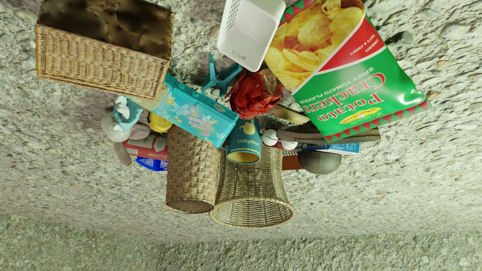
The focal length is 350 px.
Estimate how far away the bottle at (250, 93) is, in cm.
68.3
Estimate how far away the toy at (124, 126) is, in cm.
83.0
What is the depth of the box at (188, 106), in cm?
73.1
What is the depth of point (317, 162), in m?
0.93
